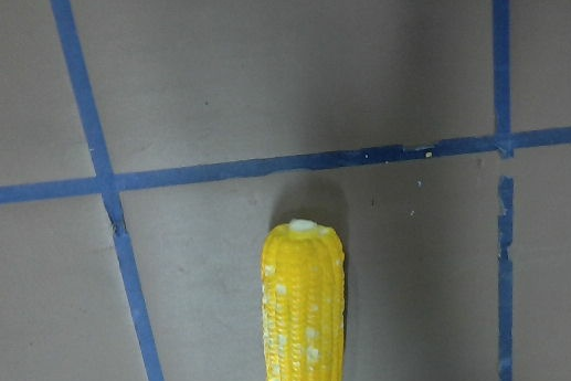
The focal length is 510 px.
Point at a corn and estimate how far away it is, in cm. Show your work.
Location: (303, 252)
Edge pixels: (264, 353), (342, 353)
Span in pixels = 342 − 264 = 78 px
Physical span ≈ 4.6 cm
Distance from the camera = focal length × physical span ÷ span in pixels = 510 × 4.6 ÷ 78 = 30.1 cm
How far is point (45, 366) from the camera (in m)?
0.332
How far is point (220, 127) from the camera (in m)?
0.294
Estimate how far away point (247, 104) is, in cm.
29.1
